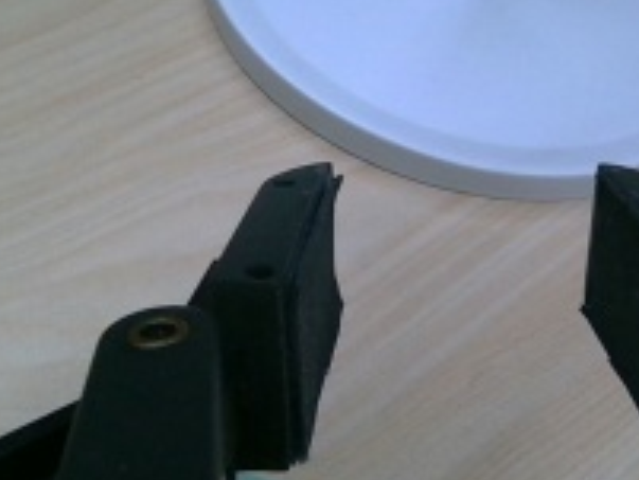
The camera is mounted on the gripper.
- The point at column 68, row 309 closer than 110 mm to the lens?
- No
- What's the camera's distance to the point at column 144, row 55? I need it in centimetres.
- Roughly 23.0 cm
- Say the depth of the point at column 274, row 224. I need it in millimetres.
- Roughly 92 mm
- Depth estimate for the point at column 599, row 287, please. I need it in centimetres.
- Roughly 10.5 cm
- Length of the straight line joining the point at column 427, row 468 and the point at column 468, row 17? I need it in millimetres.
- Roughly 156 mm
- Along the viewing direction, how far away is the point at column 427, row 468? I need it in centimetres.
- Roughly 16.5 cm
